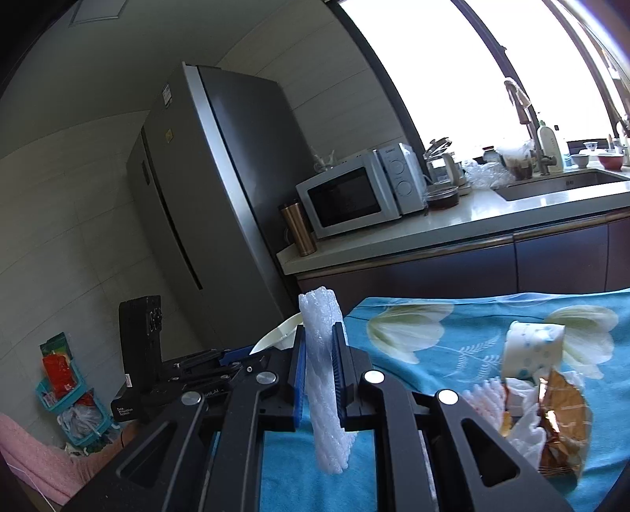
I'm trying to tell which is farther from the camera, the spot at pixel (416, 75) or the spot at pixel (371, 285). the spot at pixel (416, 75)
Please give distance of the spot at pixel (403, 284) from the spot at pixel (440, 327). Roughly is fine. about 328 millimetres
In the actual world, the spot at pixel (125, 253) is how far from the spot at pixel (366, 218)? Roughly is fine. about 1419 millimetres
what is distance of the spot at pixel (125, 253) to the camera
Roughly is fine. about 1163 millimetres
